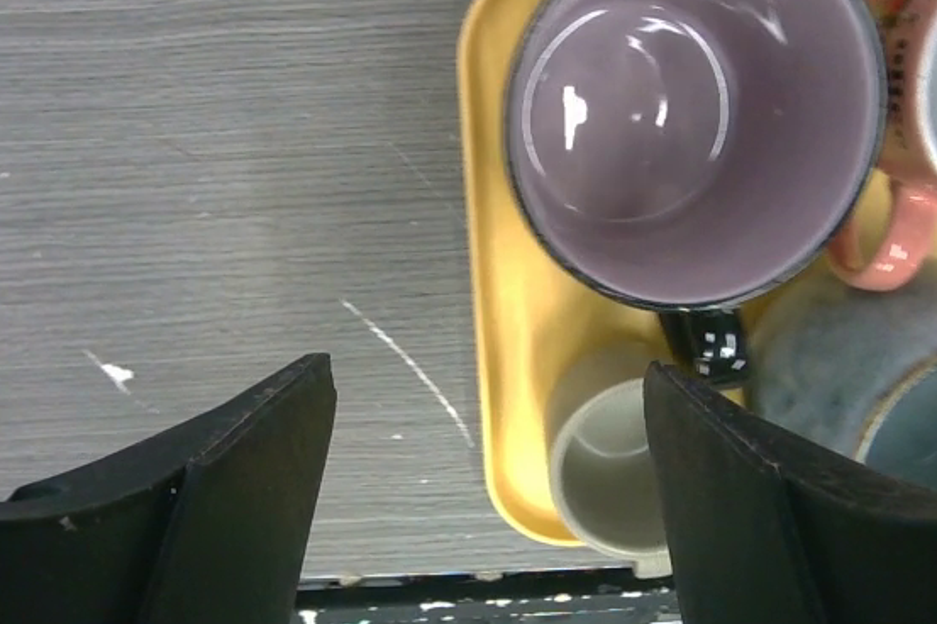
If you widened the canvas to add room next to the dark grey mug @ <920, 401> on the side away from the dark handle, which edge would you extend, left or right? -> Right.
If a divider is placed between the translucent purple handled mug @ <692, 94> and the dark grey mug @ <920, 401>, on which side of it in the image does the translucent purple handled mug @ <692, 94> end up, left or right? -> Left.
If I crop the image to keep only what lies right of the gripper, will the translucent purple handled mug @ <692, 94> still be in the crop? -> Yes.
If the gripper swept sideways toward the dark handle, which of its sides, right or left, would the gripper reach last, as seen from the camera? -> Right.
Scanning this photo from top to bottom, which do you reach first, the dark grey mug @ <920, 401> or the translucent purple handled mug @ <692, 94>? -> The translucent purple handled mug.
